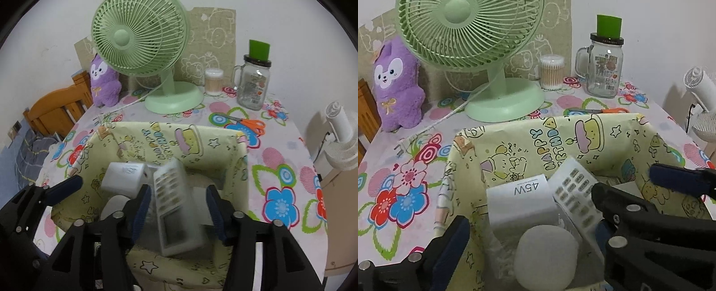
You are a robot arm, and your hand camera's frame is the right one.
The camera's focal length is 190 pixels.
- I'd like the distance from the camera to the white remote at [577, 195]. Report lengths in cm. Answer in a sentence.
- The white remote at [577, 195] is at a depth of 17.7 cm.
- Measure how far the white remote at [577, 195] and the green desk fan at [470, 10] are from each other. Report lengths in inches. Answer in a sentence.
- The 3D distance between the white remote at [577, 195] and the green desk fan at [470, 10] comes to 9.8 in.
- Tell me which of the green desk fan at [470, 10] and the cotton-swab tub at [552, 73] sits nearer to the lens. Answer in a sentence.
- Between the green desk fan at [470, 10] and the cotton-swab tub at [552, 73], the one more in the foreground is the green desk fan.
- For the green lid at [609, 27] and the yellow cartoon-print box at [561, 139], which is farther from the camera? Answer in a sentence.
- Between the green lid at [609, 27] and the yellow cartoon-print box at [561, 139], the more distant from the lens is the green lid.
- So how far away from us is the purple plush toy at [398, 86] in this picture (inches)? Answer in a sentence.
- From the lens, the purple plush toy at [398, 86] is about 12.7 in away.
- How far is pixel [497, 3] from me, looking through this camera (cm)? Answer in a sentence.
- Along the camera's viewing axis, pixel [497, 3] is 19.1 cm out.
